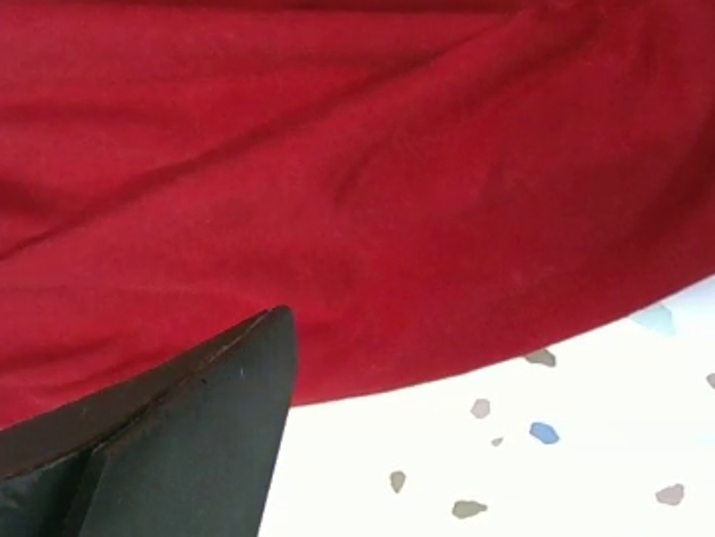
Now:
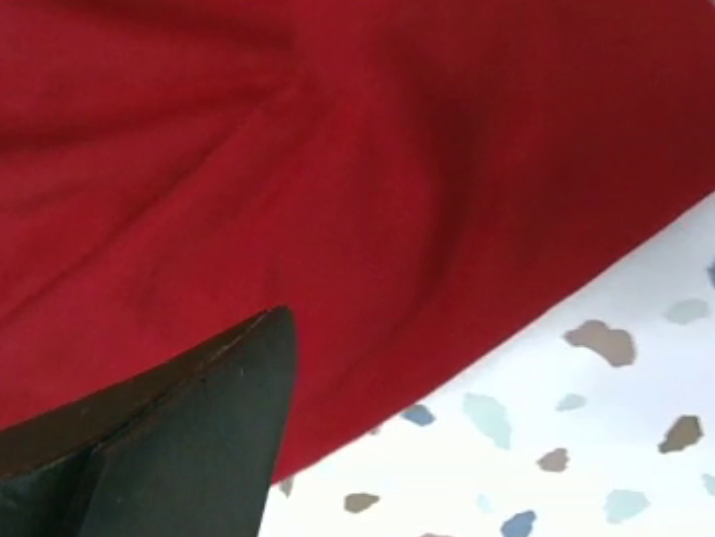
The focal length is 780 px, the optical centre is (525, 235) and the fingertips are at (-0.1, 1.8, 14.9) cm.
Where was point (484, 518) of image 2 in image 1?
out of view
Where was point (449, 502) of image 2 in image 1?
[555, 520]
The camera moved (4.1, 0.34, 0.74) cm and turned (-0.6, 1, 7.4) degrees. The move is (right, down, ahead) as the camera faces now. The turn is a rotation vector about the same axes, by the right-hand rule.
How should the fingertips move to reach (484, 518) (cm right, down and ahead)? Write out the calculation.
Same point in image 1: out of view, so can't triangulate
Estimated depth ~ 24.1 cm
Right of the camera = (x - centre x) * depth / focal length = (484 - 525) * 24.1 / 780 = -1.3 cm
Down from the camera = (y - centre y) * depth / focal length = (518 - 235) * 24.1 / 780 = 8.7 cm
From the fingertips = (right, down, depth) - fingertips = (-1.3, 8.7, 24.1) - (-0.1, 1.8, 14.9) = (-1.2, 6.9, 9.2) cm
Would the fingertips close on that exact spot? no
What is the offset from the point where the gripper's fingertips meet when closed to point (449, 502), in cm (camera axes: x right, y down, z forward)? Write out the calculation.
Same point in image 1: (555, 520)
Lens distortion: small
Without the rotation = (555, 520) rotated by (0.6, -1, -7.4) degrees = (577, 505)
Shift in x = 577 - 449 = 128 px
Pixels from centre = 577 - 525 = 52 px
Depth = (focal length * move right - pixels from centre * move ahead) / shift = (780 * 4.1 - 52 * 0.74) / 128 = (3198 - 38.48) / 128 = 3159.52 / 128 = 24.7 cm
Right of the camera = (x - centre x) * depth / focal length = (449 - 525) * 24.7 / 780 = -2.4 cm
Down from the camera = (y - centre y) * depth / focal length = (502 - 235) * 24.7 / 780 = 8.5 cm
From the fingertips = (right, down, depth) - fingertips = (-2.4, 8.5, 24.7) - (-0.1, 1.8, 14.9) = (-2.3, 6.7, 9.8) cm
Would the fingertips close on that exact spot? no
